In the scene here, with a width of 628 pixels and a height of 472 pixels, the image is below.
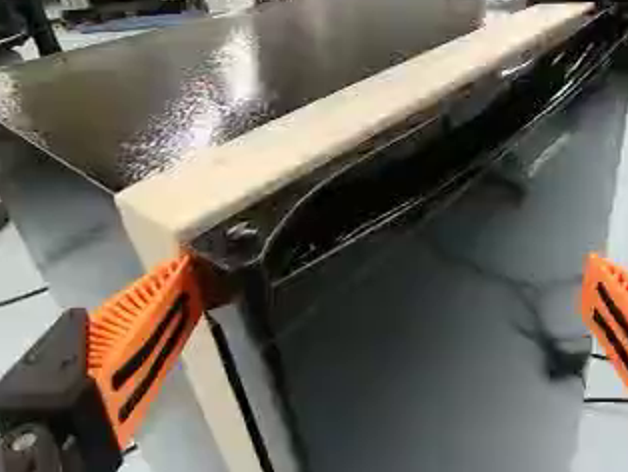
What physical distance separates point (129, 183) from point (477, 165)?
165 millimetres

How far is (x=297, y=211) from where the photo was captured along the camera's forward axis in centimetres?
18.4

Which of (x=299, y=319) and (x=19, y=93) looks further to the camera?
(x=19, y=93)

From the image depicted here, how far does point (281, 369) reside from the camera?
192 millimetres

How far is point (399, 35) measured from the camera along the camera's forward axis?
36.9 cm

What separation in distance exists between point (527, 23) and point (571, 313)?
0.304 metres

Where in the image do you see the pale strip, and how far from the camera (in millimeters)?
[357,137], 223 millimeters

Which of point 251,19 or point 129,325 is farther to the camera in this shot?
point 251,19

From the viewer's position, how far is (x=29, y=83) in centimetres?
38.3

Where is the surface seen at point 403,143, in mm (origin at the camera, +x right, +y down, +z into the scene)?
(41, -43, 215)

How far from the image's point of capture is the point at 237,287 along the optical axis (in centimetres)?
17.2

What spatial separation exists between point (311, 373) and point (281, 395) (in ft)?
0.045

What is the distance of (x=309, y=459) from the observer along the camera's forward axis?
0.224m

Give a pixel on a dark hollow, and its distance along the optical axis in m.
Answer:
[437, 179], 0.222 m

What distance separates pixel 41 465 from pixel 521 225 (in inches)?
10.84

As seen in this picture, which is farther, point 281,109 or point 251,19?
point 251,19

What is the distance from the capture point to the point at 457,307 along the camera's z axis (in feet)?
0.910

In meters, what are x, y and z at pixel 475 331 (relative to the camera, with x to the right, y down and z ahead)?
(0.104, 0.061, 0.308)

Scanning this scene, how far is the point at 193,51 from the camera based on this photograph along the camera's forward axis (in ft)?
1.319
